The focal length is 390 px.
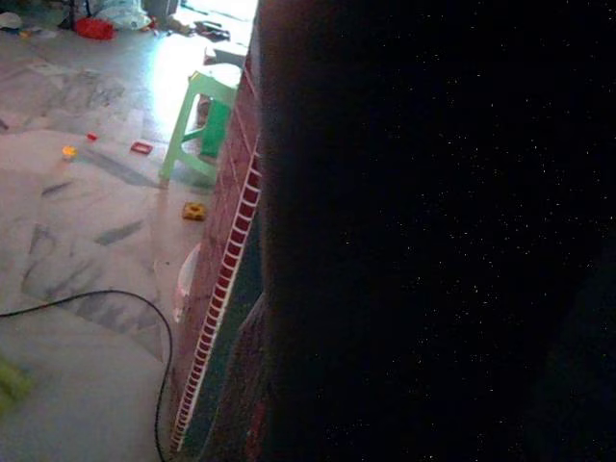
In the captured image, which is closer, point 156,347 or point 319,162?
point 319,162

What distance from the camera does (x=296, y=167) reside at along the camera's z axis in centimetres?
6.1

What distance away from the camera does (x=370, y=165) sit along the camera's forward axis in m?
0.06

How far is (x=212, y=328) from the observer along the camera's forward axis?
0.52m

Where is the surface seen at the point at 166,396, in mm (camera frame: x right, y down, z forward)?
(-298, 367, 853)

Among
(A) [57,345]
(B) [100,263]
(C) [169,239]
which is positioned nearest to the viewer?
(A) [57,345]

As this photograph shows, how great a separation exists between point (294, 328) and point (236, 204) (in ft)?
1.18

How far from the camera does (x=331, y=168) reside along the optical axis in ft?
0.20

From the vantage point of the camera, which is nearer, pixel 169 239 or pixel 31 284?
pixel 31 284

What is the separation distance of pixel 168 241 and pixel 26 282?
14.55 inches

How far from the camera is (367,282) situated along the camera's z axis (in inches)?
2.66

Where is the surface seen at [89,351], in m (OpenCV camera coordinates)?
(-0.476, 0.276, 0.872)

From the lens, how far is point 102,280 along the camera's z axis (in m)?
1.02

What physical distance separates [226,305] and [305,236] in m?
0.44

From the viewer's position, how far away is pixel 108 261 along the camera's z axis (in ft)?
3.52

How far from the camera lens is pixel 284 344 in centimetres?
7.0

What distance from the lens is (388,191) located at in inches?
2.44

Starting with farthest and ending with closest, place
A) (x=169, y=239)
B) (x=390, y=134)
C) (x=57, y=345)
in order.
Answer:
(x=169, y=239) > (x=57, y=345) > (x=390, y=134)

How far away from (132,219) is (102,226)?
8.9 centimetres

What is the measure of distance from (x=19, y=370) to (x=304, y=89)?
3.253 feet

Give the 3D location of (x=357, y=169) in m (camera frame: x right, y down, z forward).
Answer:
(0.008, -0.009, 0.061)

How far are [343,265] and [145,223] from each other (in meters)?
1.27

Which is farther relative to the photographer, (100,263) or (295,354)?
(100,263)
